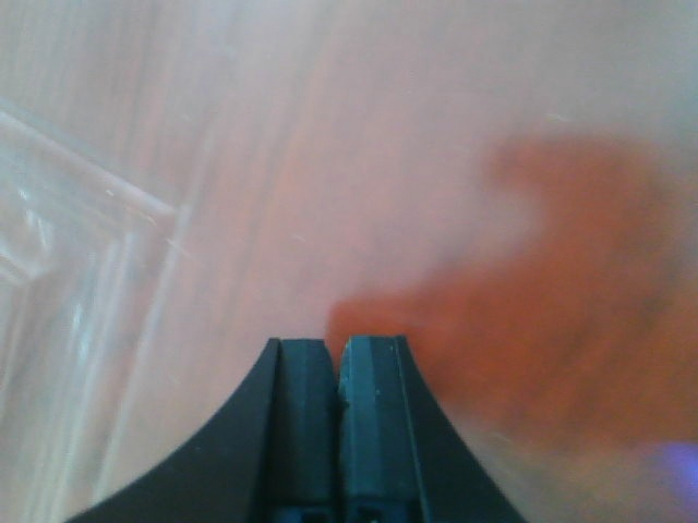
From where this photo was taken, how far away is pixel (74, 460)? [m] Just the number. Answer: 0.17
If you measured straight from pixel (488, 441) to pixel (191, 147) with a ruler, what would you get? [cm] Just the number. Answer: 10
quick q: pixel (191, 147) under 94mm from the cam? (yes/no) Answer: no
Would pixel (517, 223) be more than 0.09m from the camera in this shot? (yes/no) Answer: yes
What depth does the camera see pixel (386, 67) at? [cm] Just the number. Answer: 12
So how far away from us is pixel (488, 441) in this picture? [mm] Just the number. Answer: 121
